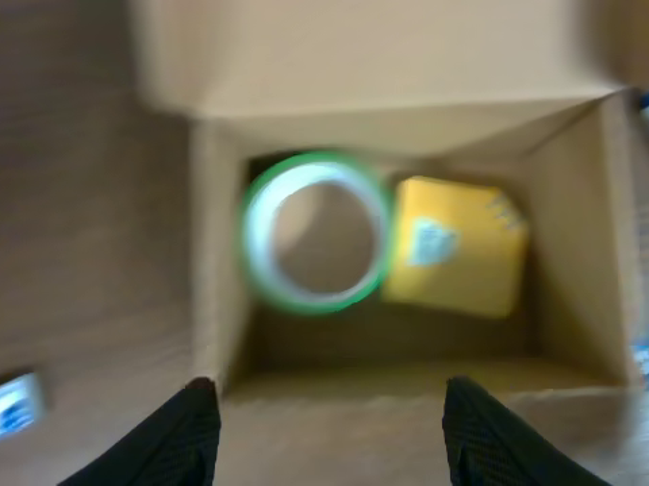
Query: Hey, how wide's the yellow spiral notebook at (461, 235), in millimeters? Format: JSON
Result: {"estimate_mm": 83}
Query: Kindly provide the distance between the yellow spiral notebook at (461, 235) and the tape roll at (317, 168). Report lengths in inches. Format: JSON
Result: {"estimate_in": 3.9}
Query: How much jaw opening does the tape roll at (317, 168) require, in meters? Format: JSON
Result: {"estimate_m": 0.088}
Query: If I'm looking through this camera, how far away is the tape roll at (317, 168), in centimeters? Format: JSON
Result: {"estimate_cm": 26.1}
